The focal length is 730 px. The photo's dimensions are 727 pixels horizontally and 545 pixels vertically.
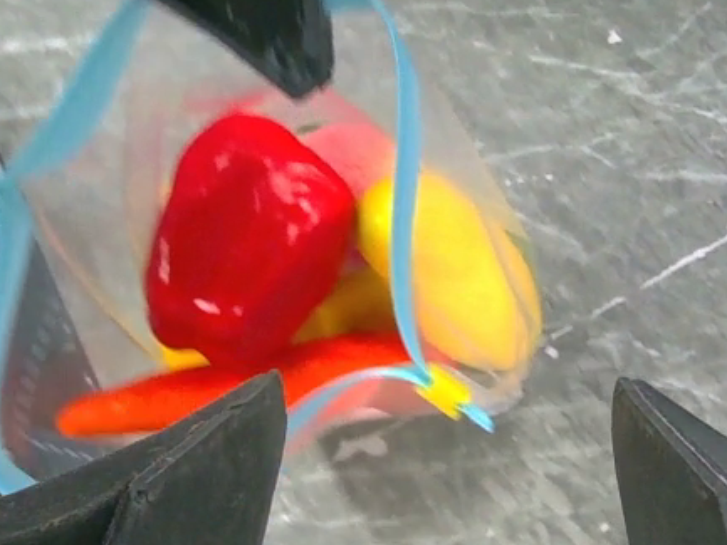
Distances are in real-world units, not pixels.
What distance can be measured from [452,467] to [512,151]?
226 millimetres

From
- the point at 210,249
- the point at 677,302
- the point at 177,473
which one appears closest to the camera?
the point at 177,473

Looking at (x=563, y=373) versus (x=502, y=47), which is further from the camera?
(x=502, y=47)

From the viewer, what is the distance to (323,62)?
212 millimetres

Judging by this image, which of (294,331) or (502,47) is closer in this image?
(294,331)

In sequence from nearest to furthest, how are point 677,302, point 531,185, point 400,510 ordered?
point 400,510 < point 677,302 < point 531,185

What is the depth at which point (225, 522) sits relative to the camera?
11.8 cm

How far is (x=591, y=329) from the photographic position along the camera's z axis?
459 mm

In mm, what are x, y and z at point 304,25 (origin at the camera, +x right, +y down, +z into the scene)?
(-15, -66, 202)

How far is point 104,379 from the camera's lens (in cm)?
47.1

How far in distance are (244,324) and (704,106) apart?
411 millimetres

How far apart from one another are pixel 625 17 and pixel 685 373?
0.941 ft

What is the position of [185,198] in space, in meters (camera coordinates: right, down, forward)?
(-0.061, -0.026, 0.271)

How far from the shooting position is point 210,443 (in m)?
0.112

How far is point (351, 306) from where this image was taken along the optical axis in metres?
0.304

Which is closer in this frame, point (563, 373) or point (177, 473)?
point (177, 473)

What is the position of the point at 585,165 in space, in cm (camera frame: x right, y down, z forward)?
(15.8, -7.7, 50.5)

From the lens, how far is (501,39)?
552mm

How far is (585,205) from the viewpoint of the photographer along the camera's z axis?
49.3 cm

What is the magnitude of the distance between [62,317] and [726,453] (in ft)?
1.500

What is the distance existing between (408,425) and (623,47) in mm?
332

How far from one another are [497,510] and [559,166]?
0.241 meters

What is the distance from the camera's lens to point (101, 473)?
0.099 m
